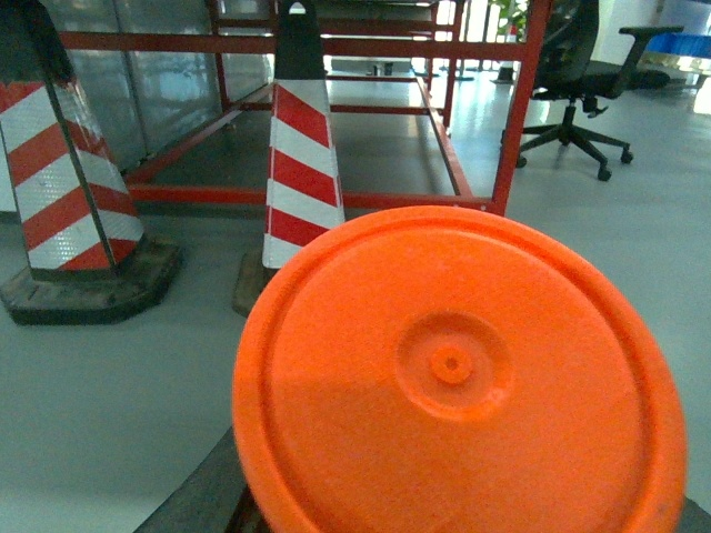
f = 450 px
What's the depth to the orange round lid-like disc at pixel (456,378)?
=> The z-distance from the camera to the orange round lid-like disc at pixel (456,378) is 0.07 metres.
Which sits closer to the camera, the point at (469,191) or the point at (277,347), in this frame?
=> The nearer to the camera, of the point at (469,191) and the point at (277,347), is the point at (277,347).
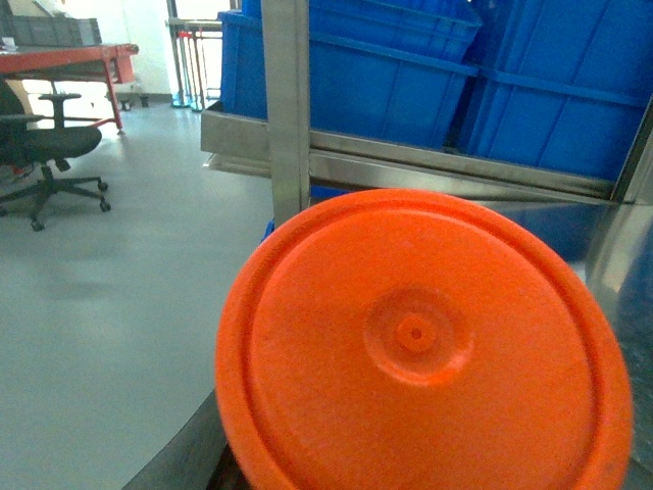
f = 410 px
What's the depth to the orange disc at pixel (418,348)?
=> The z-distance from the camera to the orange disc at pixel (418,348) is 0.07 metres.
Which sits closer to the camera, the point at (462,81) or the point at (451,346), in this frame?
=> The nearer to the camera, of the point at (462,81) and the point at (451,346), is the point at (451,346).
